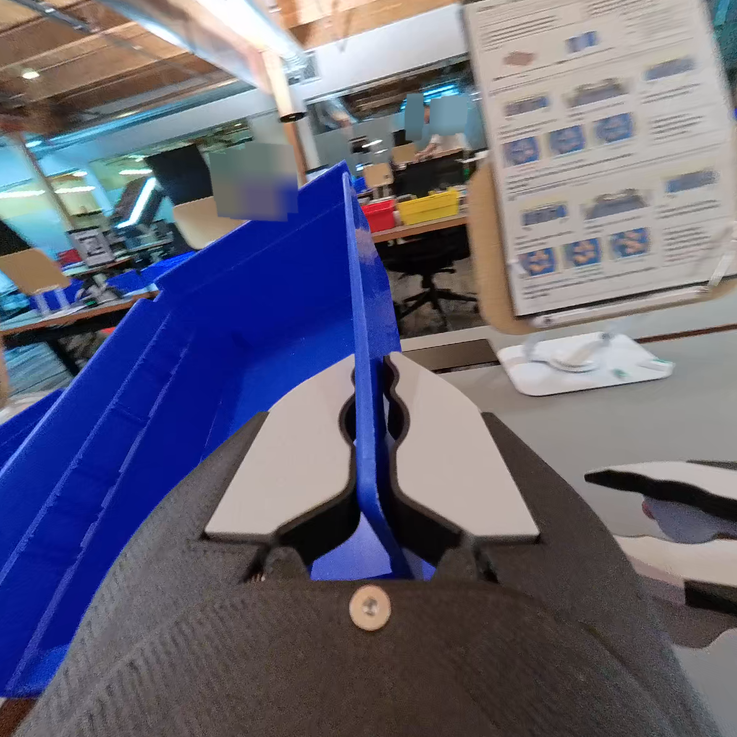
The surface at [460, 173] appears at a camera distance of 2292 millimeters.
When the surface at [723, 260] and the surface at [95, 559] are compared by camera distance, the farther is the surface at [723, 260].
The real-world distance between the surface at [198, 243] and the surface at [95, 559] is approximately 2078 millimeters.
